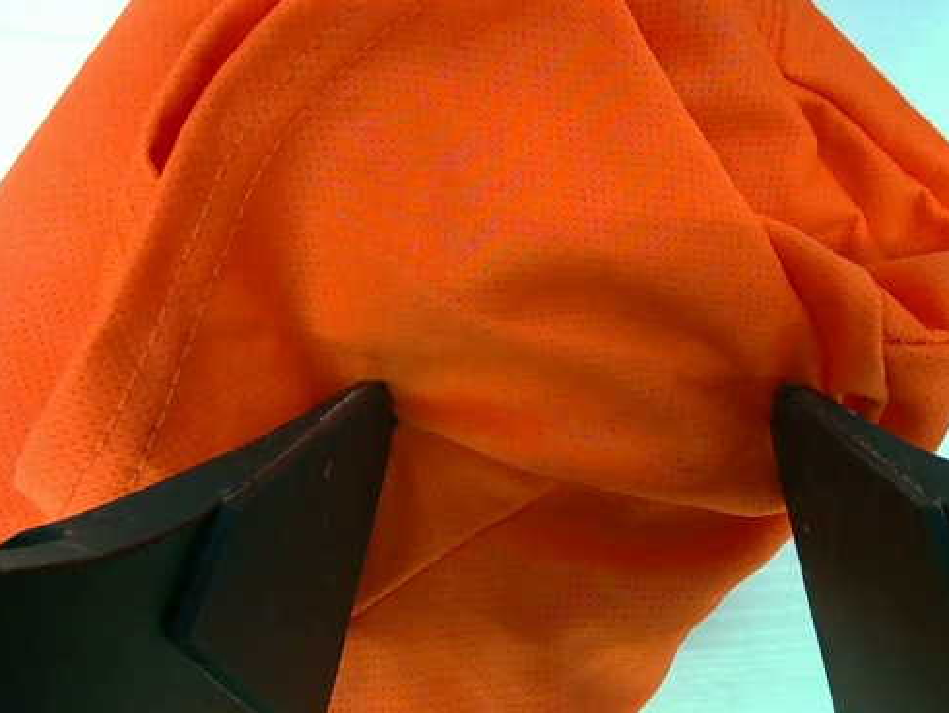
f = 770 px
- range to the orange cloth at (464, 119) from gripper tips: 57 mm.
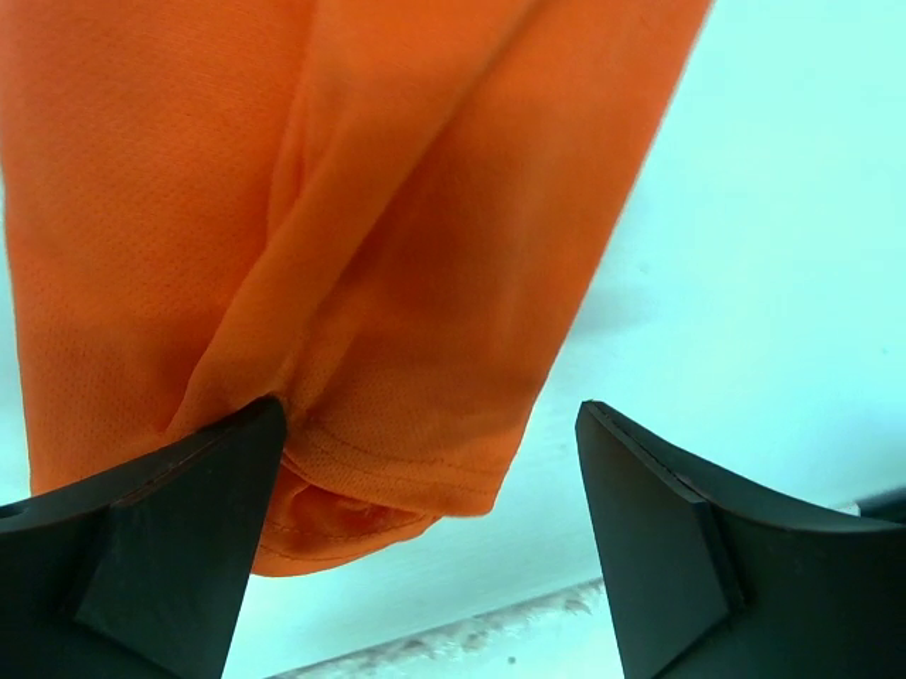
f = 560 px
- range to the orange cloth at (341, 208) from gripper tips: 57 mm.
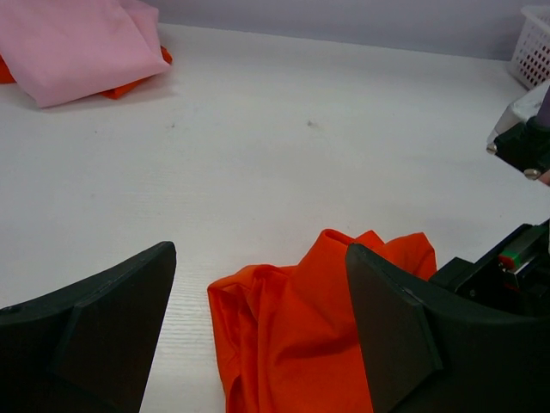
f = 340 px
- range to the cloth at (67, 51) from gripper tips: 438 mm.
